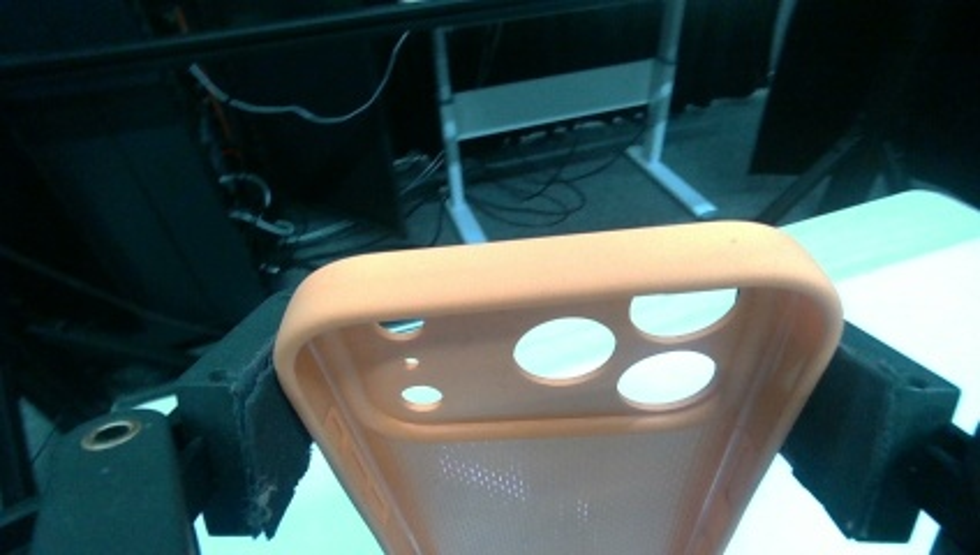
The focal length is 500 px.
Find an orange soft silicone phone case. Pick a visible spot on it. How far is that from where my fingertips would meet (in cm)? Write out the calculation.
Where the fingertips would meet: pixel (532, 310), depth ≈ 11.4 cm
Orange soft silicone phone case: pixel (505, 449), depth ≈ 9.0 cm
Ahead = object depth - fingertip depth = 9.0 - 11.4 = -2.4 cm
Right of the fingertips ≈ -0.7 cm
Down from the fingertips ≈ 2.3 cm
Total distance = √(ahead² + right² + down²) = √((-2.4)² + (-0.7)² + 2.3²) = 3.4 cm
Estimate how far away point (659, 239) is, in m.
0.065
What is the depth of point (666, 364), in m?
0.351
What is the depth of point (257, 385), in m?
0.070
